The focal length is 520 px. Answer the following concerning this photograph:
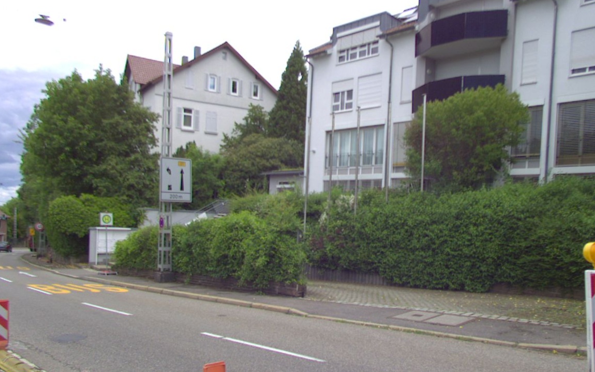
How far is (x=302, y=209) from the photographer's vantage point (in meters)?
22.5

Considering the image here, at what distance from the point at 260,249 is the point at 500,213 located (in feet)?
23.0

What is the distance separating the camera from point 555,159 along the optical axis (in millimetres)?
21299

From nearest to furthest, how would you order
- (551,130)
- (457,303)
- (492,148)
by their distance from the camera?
(457,303) → (492,148) → (551,130)

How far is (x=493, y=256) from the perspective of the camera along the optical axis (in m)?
14.5

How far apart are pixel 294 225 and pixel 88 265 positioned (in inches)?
857

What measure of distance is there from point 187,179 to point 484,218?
10971 millimetres

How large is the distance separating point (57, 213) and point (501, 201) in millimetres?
25816

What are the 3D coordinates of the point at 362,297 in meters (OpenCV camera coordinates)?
(1.85, 3.06, 14.28)

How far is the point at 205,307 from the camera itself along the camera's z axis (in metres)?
13.4

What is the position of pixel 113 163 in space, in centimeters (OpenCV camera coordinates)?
(-1177, -132, 3380)

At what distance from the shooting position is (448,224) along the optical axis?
15.7 meters

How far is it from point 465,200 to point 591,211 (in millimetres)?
3570

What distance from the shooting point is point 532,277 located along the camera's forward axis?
13845mm

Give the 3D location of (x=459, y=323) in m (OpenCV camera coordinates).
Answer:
(3.08, 2.55, 9.56)

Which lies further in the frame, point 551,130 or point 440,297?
point 551,130

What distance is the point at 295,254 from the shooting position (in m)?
14.4

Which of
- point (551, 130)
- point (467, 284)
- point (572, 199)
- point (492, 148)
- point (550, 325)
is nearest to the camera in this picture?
point (550, 325)

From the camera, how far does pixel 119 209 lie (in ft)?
108

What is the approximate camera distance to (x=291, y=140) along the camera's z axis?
41.3m

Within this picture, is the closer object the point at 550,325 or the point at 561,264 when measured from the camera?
the point at 550,325

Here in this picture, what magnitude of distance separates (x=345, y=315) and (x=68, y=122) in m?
28.0
